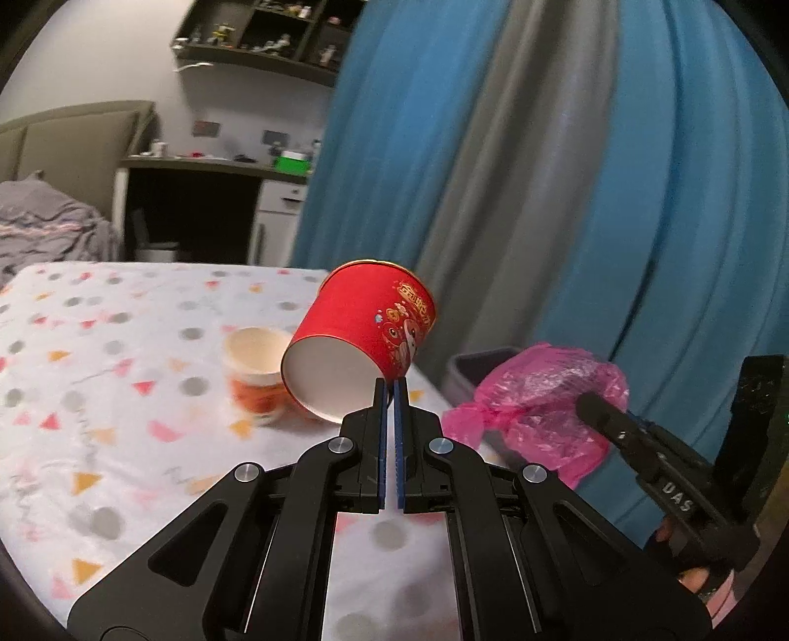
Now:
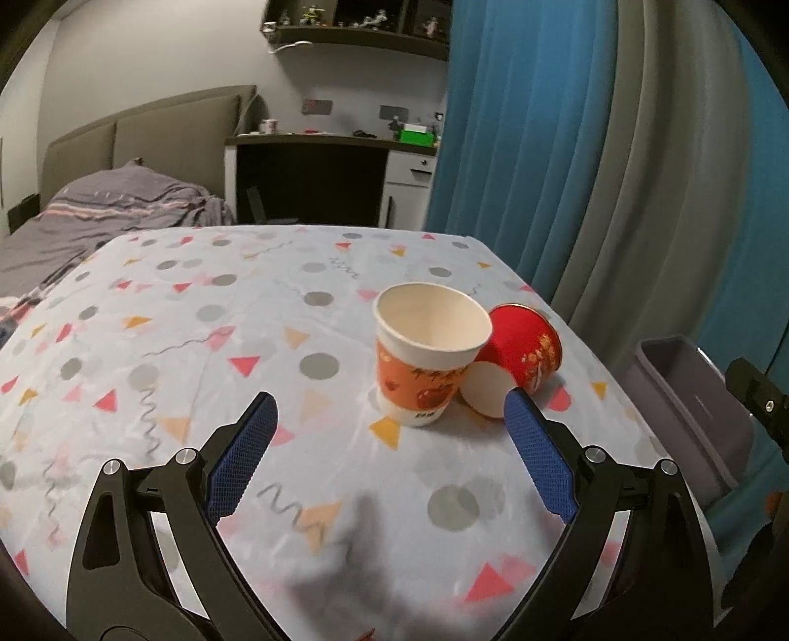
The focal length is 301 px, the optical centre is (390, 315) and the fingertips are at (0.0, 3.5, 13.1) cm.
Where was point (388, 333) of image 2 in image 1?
[236, 362]
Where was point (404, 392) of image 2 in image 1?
[248, 401]
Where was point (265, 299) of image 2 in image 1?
[153, 334]
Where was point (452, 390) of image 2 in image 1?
[280, 399]
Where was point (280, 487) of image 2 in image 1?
[177, 468]
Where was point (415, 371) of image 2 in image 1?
[253, 387]
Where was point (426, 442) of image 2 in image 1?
[268, 434]
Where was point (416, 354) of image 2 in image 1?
[250, 376]
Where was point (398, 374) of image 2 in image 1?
[244, 389]
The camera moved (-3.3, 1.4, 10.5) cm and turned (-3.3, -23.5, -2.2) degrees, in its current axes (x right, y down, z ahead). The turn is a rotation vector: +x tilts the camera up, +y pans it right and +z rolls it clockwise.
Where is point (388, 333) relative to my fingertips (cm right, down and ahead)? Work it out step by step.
In image 1: (236, 362)
Lens distortion: too large to triangulate
Estimated depth ≈ 16.1 cm
Right of the camera = (x − centre x) × depth ÷ focal length = (388 − 390) × 16.1 ÷ 301 = -0.1 cm
Down from the camera = (y − centre y) × depth ÷ focal length = (333 − 315) × 16.1 ÷ 301 = 1.0 cm
Offset = (right, down, depth) − fingertips = (-0.1, 1.0, 16.1) − (0.0, 3.5, 13.1) = (-0.1, -2.5, 3.0) cm
Would closing now pinch that exact spot? no
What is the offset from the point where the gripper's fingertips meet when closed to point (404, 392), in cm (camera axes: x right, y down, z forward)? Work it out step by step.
In image 1: (248, 401)
Lens distortion: too large to triangulate
Estimated depth ≈ 18.0 cm
Right of the camera = (x − centre x) × depth ÷ focal length = (404 − 390) × 18.0 ÷ 301 = 0.8 cm
Down from the camera = (y − centre y) × depth ÷ focal length = (392 − 315) × 18.0 ÷ 301 = 4.6 cm
Offset = (right, down, depth) − fingertips = (0.8, 4.6, 18.0) − (0.0, 3.5, 13.1) = (0.8, 1.1, 4.9) cm
Would closing now pinch that exact spot? no
